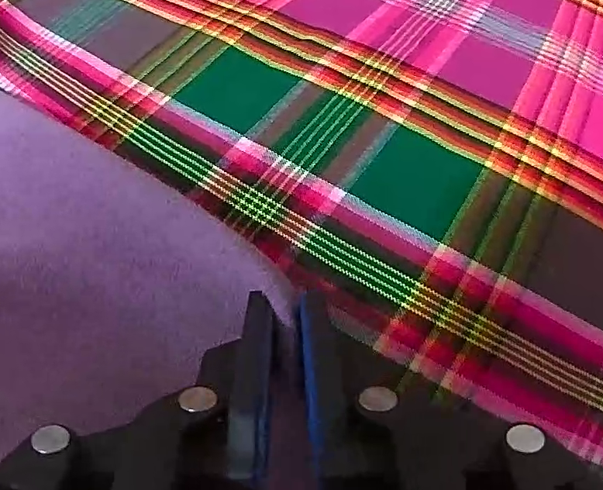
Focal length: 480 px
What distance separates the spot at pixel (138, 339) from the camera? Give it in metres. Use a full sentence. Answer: In this image, the depth of the spot at pixel (138, 339) is roughly 0.125 meters.
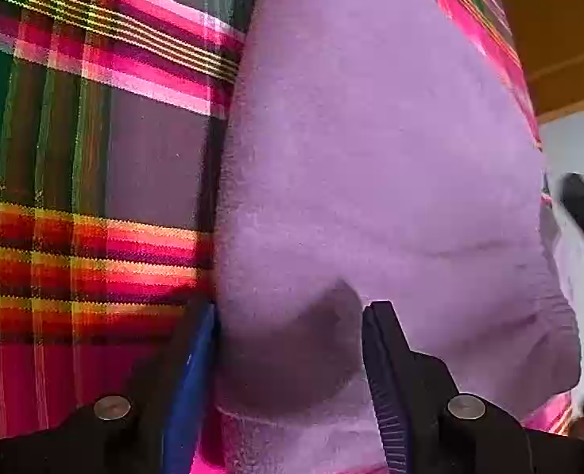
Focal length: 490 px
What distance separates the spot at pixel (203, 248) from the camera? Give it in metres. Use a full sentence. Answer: In this image, the depth of the spot at pixel (203, 248) is roughly 0.137 meters.
